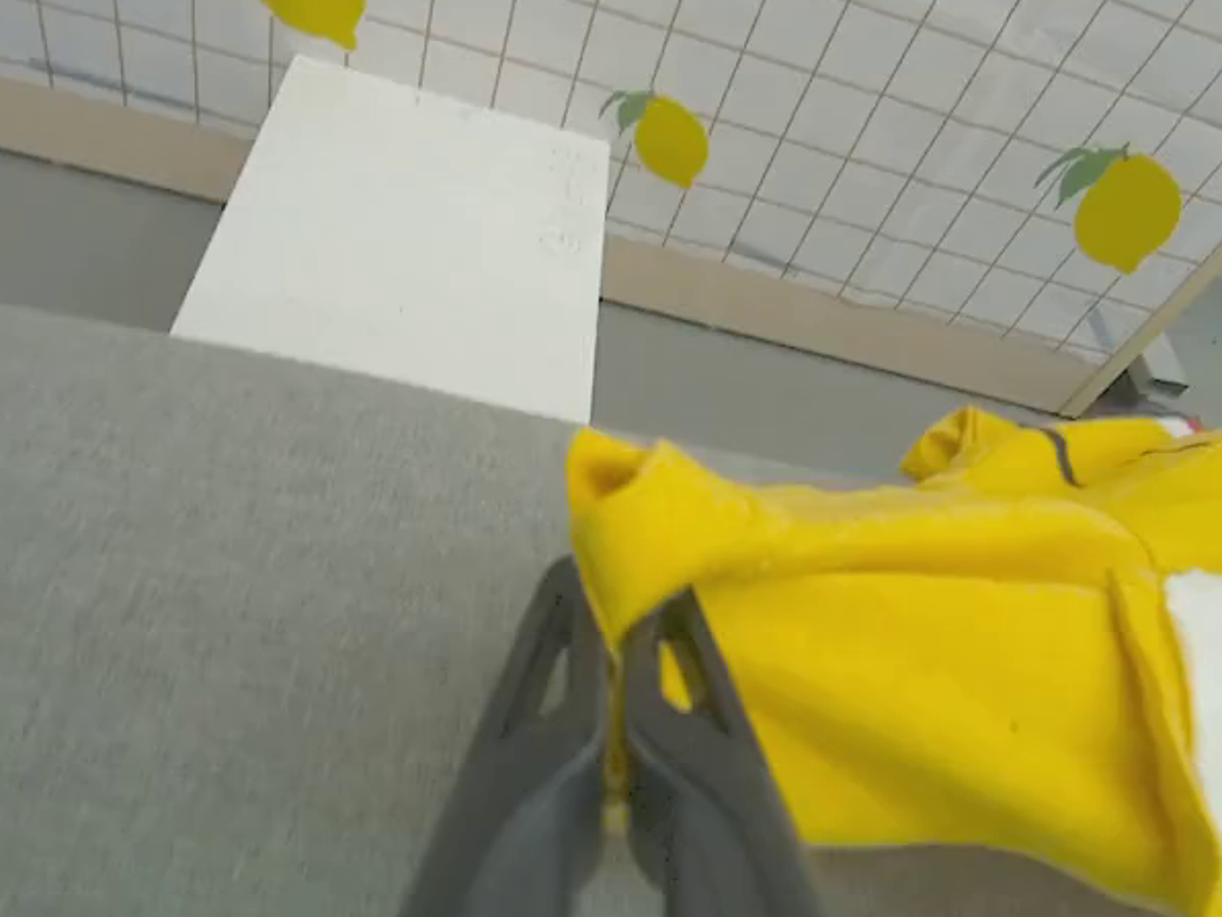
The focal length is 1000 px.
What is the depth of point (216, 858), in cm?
16.5
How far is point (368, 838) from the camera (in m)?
0.173
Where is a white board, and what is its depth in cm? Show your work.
Location: (411, 234)
Edge pixels: (232, 195), (598, 274)
Size in pixels = sqrt((598 - 232)**2 + (274 - 195)**2) = 374 px
Real size ~ 22.2 cm
Distance from the camera = focal length * real size / size in pixels = 1000 * 22.2 / 374 = 59.4 cm
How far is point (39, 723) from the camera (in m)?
0.172
